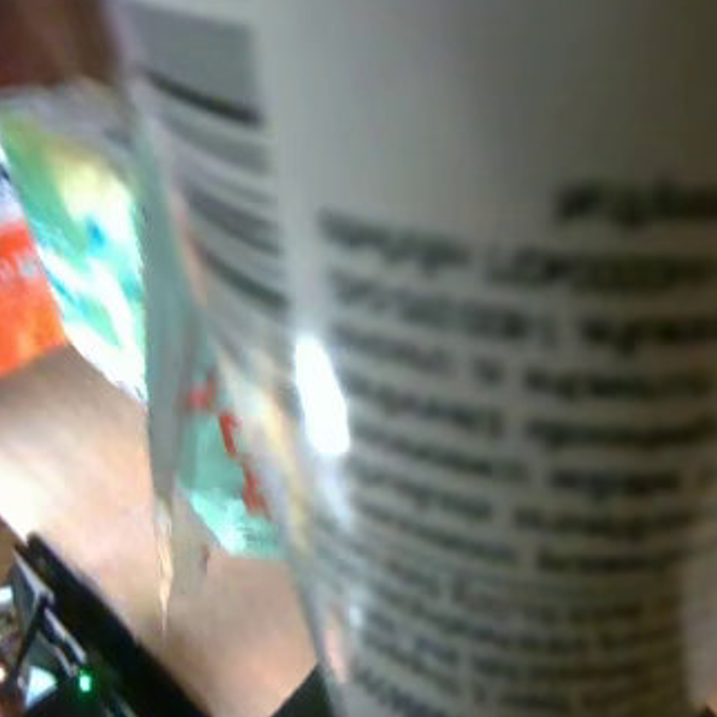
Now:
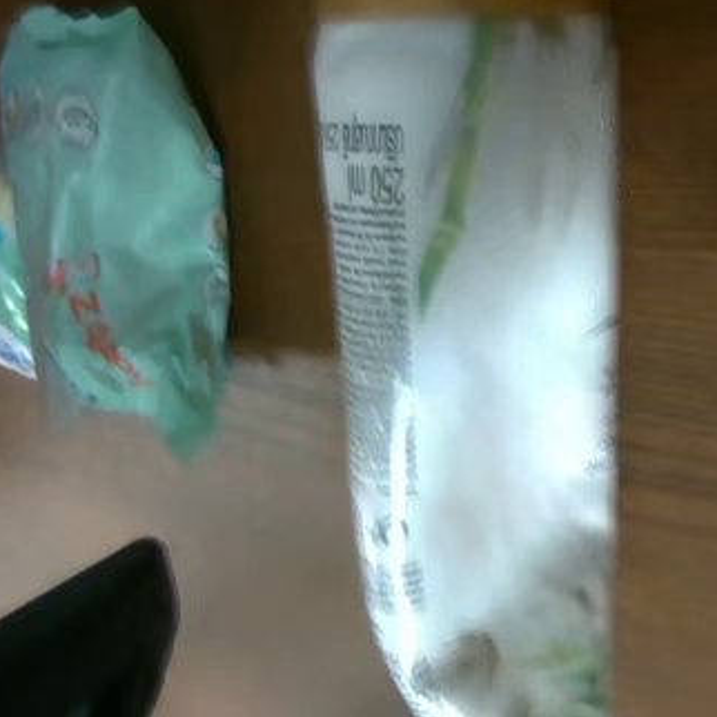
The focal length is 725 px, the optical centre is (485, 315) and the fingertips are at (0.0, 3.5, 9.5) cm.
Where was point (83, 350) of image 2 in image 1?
[230, 499]
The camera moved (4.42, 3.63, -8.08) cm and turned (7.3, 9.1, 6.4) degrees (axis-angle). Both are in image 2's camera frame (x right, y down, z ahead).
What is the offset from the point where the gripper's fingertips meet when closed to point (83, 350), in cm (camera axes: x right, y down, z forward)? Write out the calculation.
In image 1: (230, 499)
Lens distortion: small
Without the rotation = (230, 499) rotated by (-7.3, -9.1, -6.4) degrees = (107, 657)
Disparity in y = 657 − 350 = 307 px
Pixels from centre = 657 − 315 = 342 px
Depth = (focal length × move down − pixels from centre × move ahead) / disparity = (725 × 3.63 − 342 × (-8.08)) / 307 = (2631.75 − (-2763.36)) / 307 = 5395.11 / 307 = 17.6 cm
Right of the camera = (x − centre x) × depth / focal length = (83 − 485) × 17.6 / 725 = -9.8 cm
Down from the camera = (y − centre y) × depth / focal length = (350 − 315) × 17.6 / 725 = 0.8 cm
From the fingertips = (right, down, depth) − fingertips = (-9.8, 0.8, 17.6) − (0.0, 3.5, 9.5) = (-9.8, -2.7, 8.1) cm
Would the fingertips close on that exact spot? no
